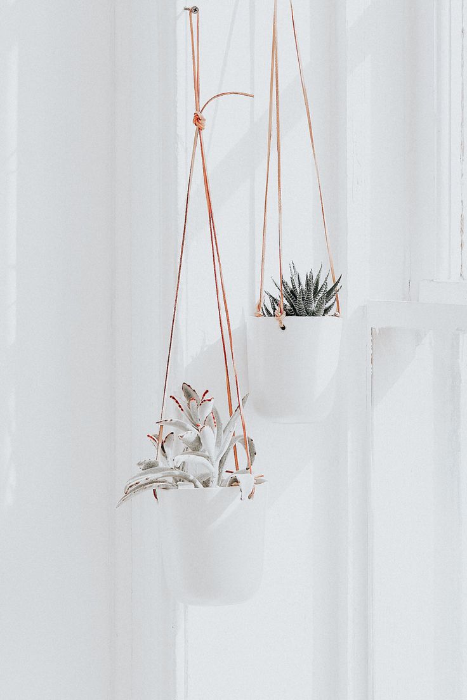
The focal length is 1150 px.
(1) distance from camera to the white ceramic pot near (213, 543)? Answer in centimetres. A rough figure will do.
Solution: around 125 cm
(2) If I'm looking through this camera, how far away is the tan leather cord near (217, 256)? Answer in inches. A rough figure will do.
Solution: around 53 in
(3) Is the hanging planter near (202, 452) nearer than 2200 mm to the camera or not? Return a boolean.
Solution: true
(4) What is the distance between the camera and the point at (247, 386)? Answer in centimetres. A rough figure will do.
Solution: around 141 cm
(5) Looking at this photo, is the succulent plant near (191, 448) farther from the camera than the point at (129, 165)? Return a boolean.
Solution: false
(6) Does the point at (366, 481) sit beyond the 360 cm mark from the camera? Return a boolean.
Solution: false
